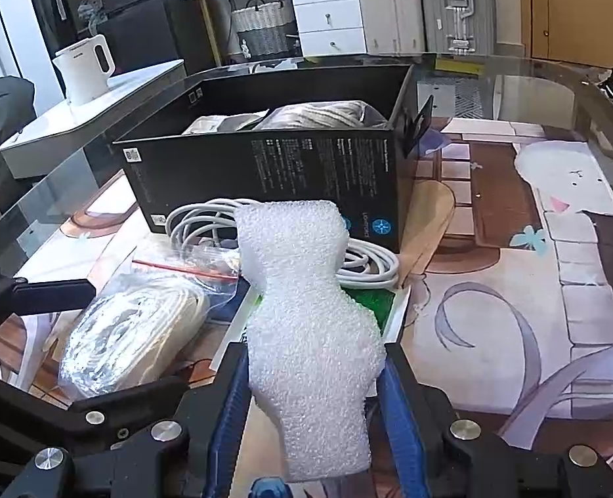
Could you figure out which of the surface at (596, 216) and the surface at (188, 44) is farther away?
the surface at (188, 44)
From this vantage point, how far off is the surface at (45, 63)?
242.7 cm
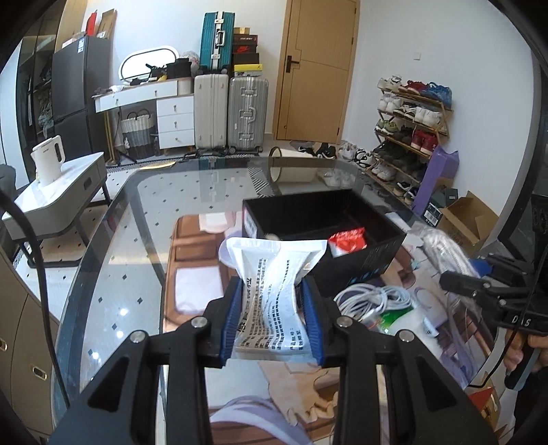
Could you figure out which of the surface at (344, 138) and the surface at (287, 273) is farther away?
the surface at (344, 138)
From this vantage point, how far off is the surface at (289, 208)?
27.7 cm
